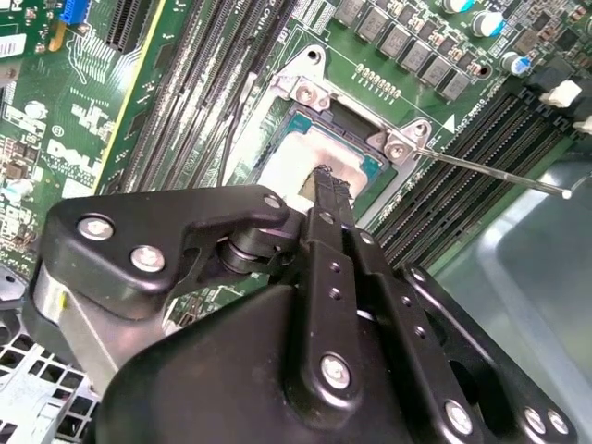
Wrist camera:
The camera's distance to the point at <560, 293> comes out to 141 mm.
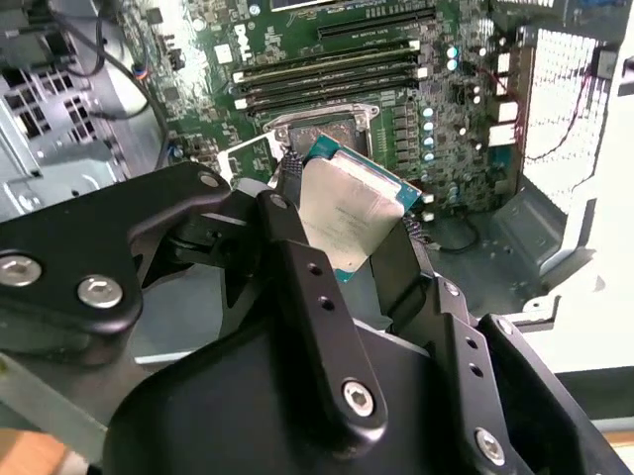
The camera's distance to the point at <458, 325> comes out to 97 mm.
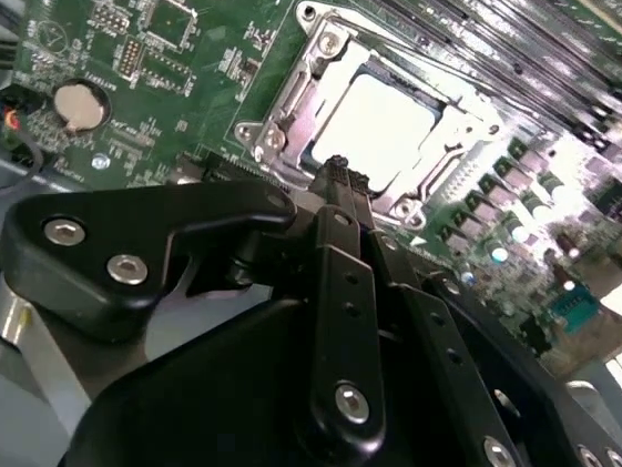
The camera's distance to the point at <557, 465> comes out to 79 mm.
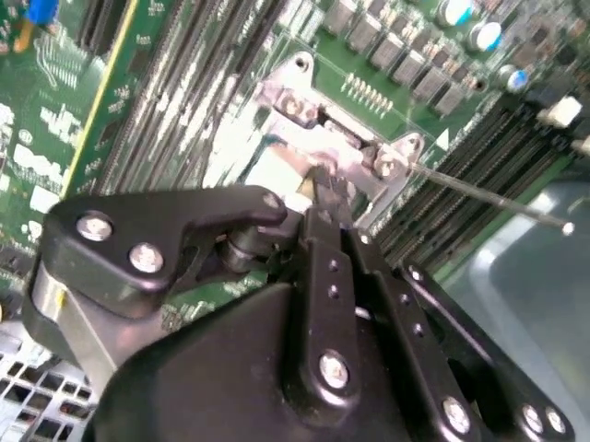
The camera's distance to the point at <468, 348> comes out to 97 mm.
